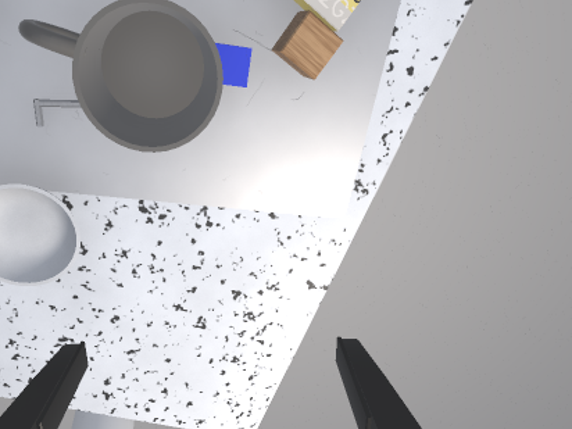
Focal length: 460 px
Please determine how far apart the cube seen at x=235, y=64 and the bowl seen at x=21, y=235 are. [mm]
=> 209 millimeters
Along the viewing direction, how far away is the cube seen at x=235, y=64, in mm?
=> 314 millimeters
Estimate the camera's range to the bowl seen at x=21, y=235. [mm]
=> 338 millimeters
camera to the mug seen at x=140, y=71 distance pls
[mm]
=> 320 millimeters
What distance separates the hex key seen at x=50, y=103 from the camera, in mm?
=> 311 millimeters
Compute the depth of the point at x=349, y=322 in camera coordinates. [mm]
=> 1522 millimeters
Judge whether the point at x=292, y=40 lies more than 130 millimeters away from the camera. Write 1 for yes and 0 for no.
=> 1
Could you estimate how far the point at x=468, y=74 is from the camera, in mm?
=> 1307 millimeters
